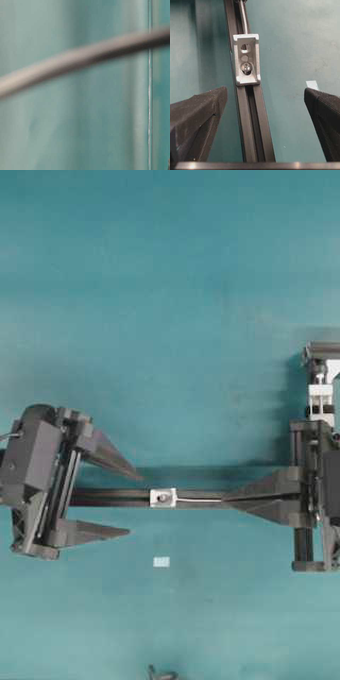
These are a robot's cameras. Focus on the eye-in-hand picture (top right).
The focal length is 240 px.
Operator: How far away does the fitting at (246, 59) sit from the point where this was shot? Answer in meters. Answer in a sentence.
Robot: The fitting at (246, 59) has a depth from the camera of 0.187 meters.
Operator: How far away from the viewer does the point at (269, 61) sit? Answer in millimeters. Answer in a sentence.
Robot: Along the camera's viewing axis, the point at (269, 61) is 247 millimeters out.
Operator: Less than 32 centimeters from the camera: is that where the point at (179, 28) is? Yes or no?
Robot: yes
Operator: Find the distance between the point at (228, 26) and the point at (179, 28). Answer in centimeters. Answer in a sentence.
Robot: As the crow flies, the point at (228, 26) to the point at (179, 28) is 6.9 centimeters.
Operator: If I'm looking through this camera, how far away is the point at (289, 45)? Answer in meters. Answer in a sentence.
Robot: The point at (289, 45) has a depth from the camera of 0.261 meters.
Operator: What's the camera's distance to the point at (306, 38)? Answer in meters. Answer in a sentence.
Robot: From the viewpoint of this photo, the point at (306, 38) is 0.270 meters away.
